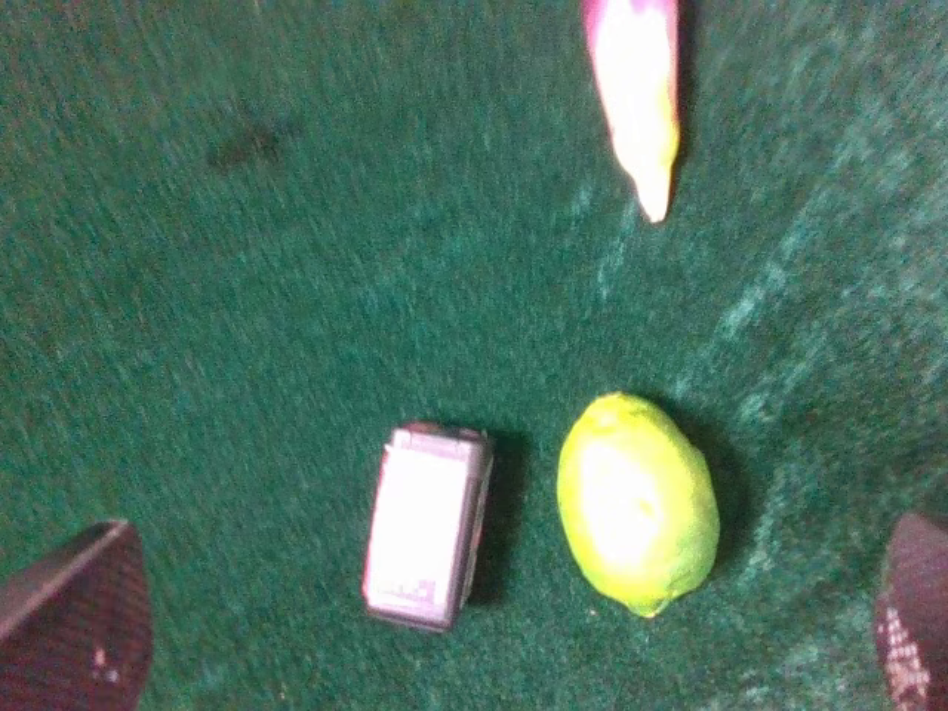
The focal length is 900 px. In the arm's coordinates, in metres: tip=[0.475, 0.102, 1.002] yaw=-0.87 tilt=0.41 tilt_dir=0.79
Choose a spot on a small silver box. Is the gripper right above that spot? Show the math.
Small silver box: pixel (436, 467)
Going straight down, the gripper lands at: (514, 429)
Error right in the picture: about -0.031 m
Error up in the picture: about -0.012 m
Picture right, in the arm's axes = (cos(yaw), sin(yaw)) = (cos(-0.87), sin(-0.87)) = (0.645, -0.764)
Picture up, in the arm's axes = (-sin(yaw), cos(yaw)) = (0.764, 0.645)
Move = error right * picture right + error up * picture up = -0.031 * (0.645, -0.764) + (-0.012) * (0.764, 0.645) = (-0.029, 0.016) m
Goal = tip + move = (0.475, 0.102) + (-0.029, 0.016) = (0.446, 0.118) m
Distance to move = sqrt((-0.029)^2 + 0.016^2) = 0.033 m
Lined up (within 0.02 m)? 0.033 >= 0.02, so no
